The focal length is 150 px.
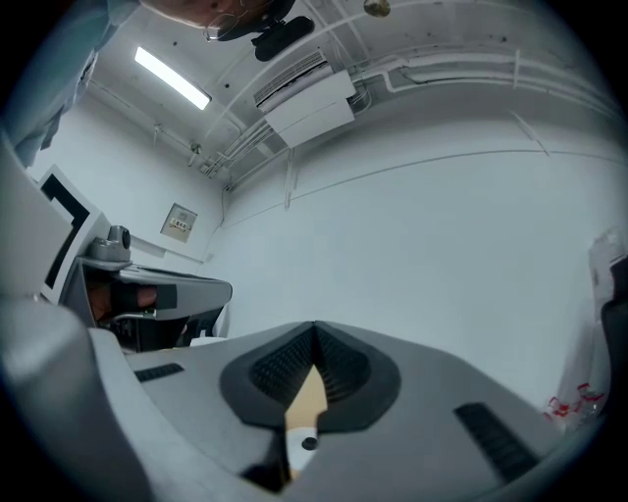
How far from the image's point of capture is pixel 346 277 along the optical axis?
34.84 inches

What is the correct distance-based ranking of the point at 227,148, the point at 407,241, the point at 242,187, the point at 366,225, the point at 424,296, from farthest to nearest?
the point at 242,187 > the point at 227,148 > the point at 366,225 > the point at 407,241 > the point at 424,296

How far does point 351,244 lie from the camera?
959 millimetres

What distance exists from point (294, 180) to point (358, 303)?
4.950 ft

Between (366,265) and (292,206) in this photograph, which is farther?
(292,206)

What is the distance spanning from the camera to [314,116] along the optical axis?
1.102m

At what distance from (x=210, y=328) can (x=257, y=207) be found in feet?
5.161

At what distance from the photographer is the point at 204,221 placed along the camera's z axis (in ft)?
6.924

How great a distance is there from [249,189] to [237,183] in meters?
0.300

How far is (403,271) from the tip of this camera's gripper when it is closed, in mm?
781

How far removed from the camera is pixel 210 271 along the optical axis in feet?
6.605

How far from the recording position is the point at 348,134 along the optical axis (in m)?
1.523

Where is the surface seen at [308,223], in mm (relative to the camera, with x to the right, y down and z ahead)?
(-63, -231, 1260)

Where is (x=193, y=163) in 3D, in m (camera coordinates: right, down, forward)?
(-2.011, -1.429, 1.827)

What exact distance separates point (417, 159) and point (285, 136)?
4.143 ft

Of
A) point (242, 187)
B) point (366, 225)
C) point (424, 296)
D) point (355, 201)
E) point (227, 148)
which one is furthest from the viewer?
point (242, 187)

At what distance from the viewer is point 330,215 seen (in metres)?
1.164

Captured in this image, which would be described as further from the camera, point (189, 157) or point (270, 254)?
point (189, 157)

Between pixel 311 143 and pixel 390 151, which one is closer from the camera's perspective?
pixel 390 151

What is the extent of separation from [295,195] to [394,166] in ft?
3.241

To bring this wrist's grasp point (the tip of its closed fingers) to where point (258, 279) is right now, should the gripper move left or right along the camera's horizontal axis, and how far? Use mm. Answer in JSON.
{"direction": "left", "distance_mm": 530}

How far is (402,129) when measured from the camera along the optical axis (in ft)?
3.653

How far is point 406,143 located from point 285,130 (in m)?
1.165

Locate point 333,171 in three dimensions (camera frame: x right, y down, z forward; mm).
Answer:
(170, -782, 1366)

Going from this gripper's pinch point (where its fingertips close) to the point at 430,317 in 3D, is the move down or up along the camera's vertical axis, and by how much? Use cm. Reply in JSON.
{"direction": "down", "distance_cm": 26.8}

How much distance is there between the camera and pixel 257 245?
1.545 m

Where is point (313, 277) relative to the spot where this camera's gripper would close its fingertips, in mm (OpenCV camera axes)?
(-10, 142, 906)
